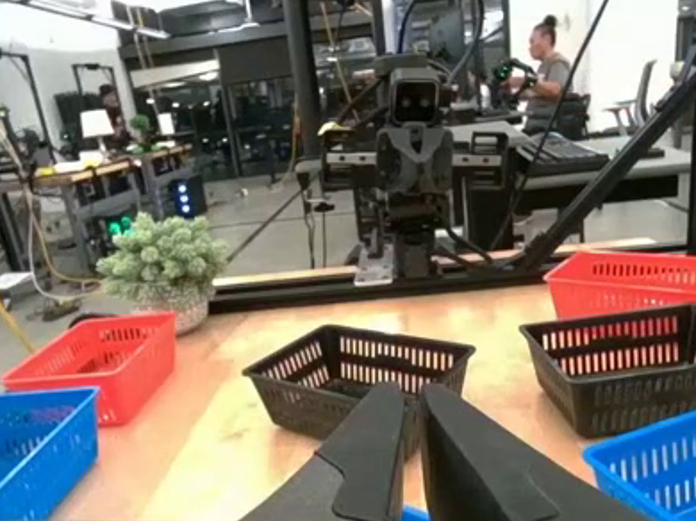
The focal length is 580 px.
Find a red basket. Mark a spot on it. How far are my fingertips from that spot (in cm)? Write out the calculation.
Where the fingertips would meet: pixel (406, 413), depth: about 11.0 cm
Red basket: pixel (84, 354), depth: about 62.6 cm
Ahead = object depth - fingertip depth = 62.6 - 11.0 = 51.6 cm
Right of the fingertips: about -30.1 cm
Down from the fingertips: about 2.6 cm
Distance = sqrt(ahead^2 + right^2 + down^2) = sqrt(51.6^2 + (-30.1)^2 + 2.6^2) = 59.8 cm
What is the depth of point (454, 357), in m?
0.47
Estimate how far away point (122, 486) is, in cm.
43.2
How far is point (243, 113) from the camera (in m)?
4.41
